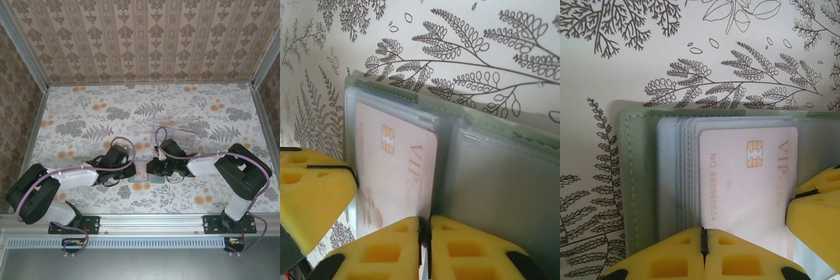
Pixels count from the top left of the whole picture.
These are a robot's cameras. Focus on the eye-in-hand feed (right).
Measure how far the pale credit card located at column 748, row 182 is from the gripper's fingertips.
A) 0.080 metres
B) 0.030 metres
C) 0.049 metres
D) 0.018 metres
Answer:
B) 0.030 metres
How far in front of the tool tip does the card holder located at column 631, row 182 sit along the gripper's axis, ignoring sideways offset? [m]
Answer:
0.008 metres
what's the side-to-side gap from the fingers to the card holder located at column 631, row 182
A) left 0.027 metres
B) right 0.027 metres
Answer:
A) left 0.027 metres
How big a vertical shift, in the end effector's frame, aims the gripper at the card holder located at column 631, row 182?
A) down 0.021 metres
B) up 0.021 metres
Answer:
B) up 0.021 metres
